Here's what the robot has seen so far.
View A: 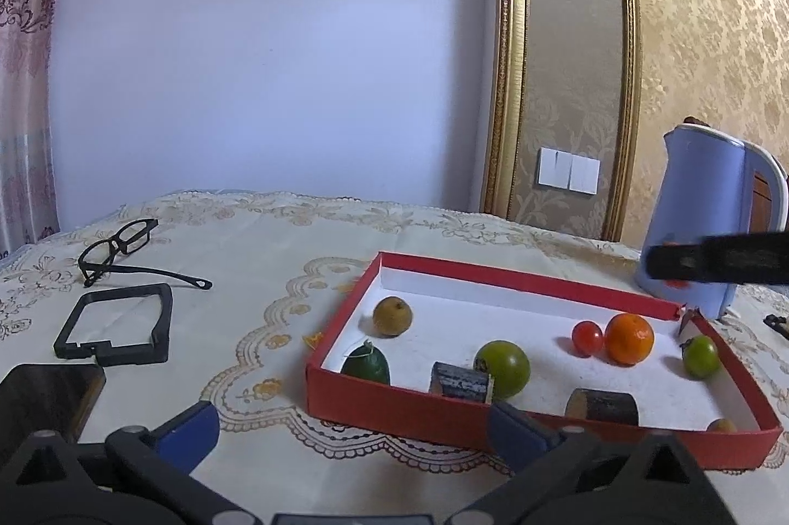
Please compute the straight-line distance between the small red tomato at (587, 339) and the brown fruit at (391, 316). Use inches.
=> 6.0in
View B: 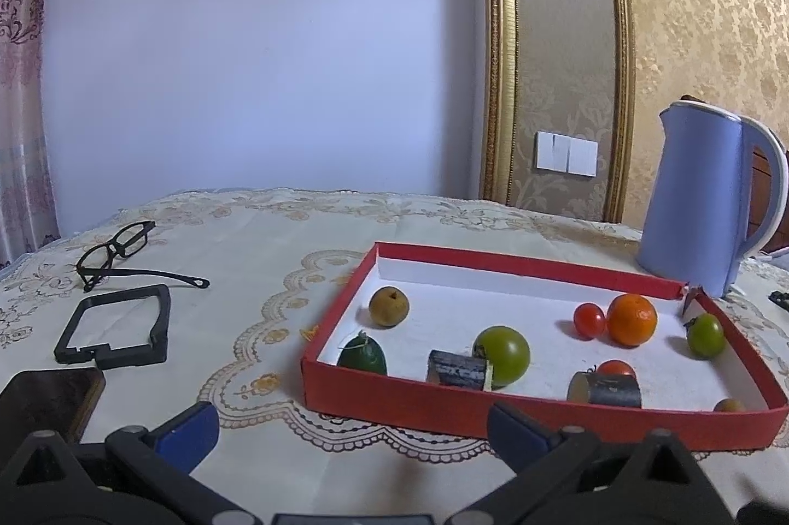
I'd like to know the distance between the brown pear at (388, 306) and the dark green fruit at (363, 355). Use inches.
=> 3.2in
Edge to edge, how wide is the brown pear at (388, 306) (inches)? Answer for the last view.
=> 1.1in
